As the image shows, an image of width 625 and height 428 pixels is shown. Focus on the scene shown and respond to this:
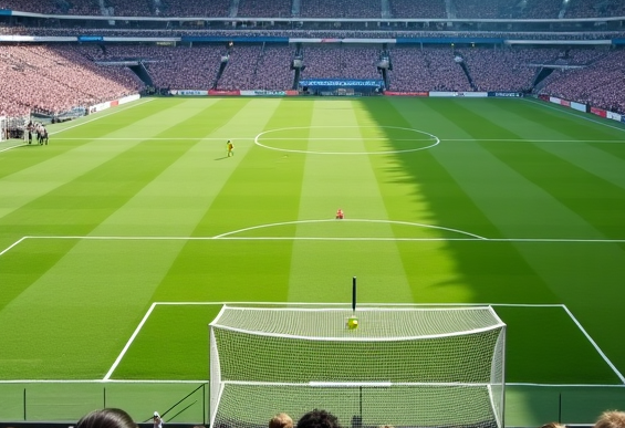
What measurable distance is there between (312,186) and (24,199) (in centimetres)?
1294

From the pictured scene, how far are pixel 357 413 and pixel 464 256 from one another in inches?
450

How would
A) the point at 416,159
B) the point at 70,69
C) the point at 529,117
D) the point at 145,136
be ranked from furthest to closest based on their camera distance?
the point at 70,69
the point at 529,117
the point at 145,136
the point at 416,159

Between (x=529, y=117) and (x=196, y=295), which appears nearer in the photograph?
(x=196, y=295)

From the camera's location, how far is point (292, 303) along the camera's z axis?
64.4ft

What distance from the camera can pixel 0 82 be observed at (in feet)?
195

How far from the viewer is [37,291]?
21.0 meters

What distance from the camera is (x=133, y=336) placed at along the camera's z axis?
59.2 feet

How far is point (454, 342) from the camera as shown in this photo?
16.3m

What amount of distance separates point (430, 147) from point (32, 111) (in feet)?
107

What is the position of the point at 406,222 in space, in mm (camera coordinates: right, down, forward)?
(3630, 296, 27840)

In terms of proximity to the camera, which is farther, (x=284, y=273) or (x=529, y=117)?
(x=529, y=117)

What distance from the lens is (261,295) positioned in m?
20.4

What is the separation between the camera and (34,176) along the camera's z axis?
3622cm

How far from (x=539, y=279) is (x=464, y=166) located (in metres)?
17.6

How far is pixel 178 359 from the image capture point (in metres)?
16.8

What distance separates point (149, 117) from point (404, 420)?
50.1m

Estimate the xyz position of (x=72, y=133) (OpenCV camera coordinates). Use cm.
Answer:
(-1719, -584, 5095)

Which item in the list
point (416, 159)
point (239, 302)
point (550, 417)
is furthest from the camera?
point (416, 159)

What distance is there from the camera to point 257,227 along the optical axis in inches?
1074

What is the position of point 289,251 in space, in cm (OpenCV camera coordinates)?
(-79, 123, 2442)

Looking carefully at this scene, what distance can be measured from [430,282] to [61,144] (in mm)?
32386

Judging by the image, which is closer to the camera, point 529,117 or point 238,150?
point 238,150
